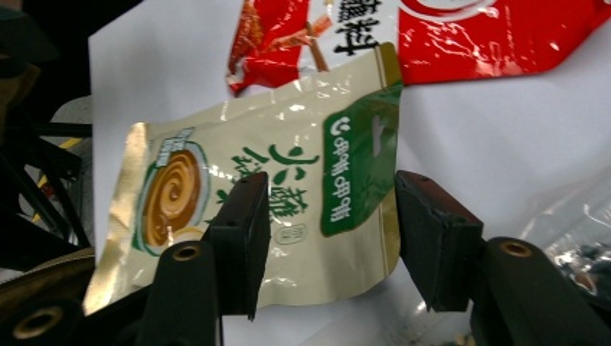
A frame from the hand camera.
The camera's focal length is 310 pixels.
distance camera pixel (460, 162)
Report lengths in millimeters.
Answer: 146 millimeters
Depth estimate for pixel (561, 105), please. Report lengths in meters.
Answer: 0.14 meters
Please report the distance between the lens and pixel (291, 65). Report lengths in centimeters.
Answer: 19 centimeters
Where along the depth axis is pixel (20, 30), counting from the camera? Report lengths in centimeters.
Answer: 13 centimeters
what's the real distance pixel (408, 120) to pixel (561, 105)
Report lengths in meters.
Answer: 0.07 meters
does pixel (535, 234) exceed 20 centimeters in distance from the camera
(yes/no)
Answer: no
